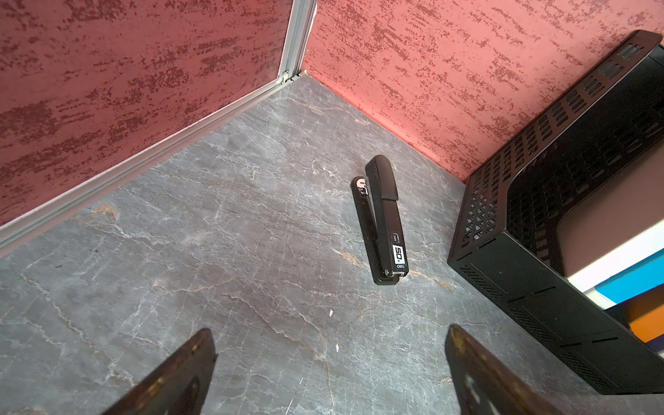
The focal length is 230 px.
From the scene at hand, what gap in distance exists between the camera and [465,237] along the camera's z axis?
33.8 centimetres

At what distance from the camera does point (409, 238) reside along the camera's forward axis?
33.2 centimetres

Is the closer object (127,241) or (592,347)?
(127,241)

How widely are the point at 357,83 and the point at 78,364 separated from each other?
52.5 cm

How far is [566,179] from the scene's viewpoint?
1.211 ft

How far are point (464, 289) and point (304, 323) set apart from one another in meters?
0.230

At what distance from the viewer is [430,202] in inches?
15.67

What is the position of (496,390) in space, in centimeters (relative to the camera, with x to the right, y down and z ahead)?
(4.8, 5.0, 6.7)

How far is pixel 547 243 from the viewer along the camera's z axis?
319 mm

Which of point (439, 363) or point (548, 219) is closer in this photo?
point (439, 363)

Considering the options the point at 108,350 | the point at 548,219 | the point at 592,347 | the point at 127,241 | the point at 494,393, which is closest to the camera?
the point at 494,393

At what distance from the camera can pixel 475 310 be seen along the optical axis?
30.7cm

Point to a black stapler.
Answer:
(382, 219)

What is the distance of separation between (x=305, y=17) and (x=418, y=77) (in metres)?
0.235

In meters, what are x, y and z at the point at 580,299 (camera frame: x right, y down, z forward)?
(0.281, 0.099, 0.260)

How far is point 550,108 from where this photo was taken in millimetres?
373

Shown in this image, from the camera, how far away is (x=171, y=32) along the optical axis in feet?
0.828

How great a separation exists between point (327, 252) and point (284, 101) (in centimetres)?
26.1
